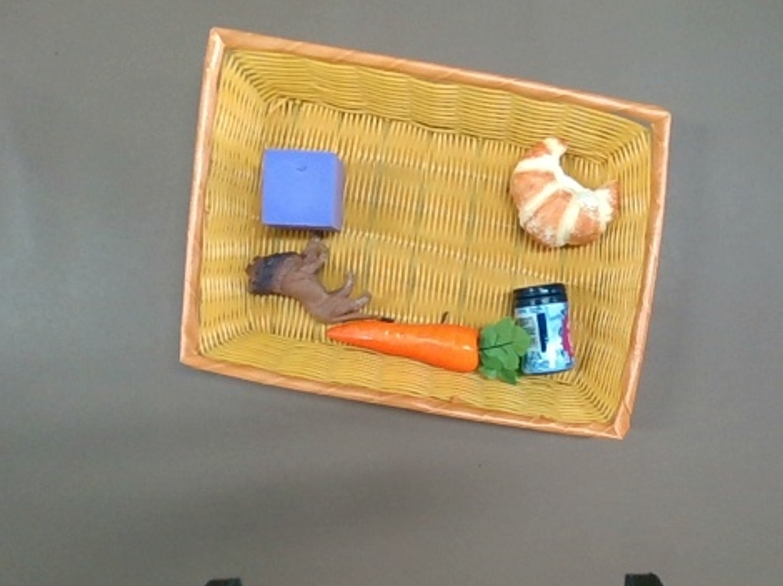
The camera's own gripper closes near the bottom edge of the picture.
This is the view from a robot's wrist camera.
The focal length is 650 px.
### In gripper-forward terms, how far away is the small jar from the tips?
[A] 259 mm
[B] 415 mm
[B] 415 mm

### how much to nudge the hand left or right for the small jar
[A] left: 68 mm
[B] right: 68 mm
[B] right: 68 mm

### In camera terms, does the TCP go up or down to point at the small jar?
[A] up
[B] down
[A] up

